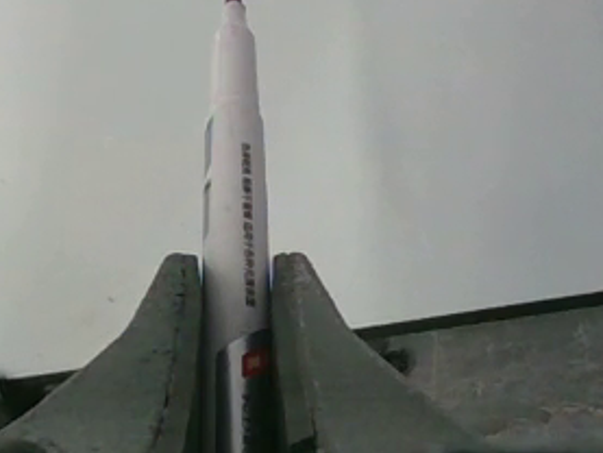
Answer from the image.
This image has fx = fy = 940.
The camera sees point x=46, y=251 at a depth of 37.5 cm.
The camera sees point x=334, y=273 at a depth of 36.5 cm.
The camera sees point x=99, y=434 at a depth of 8.0 cm.
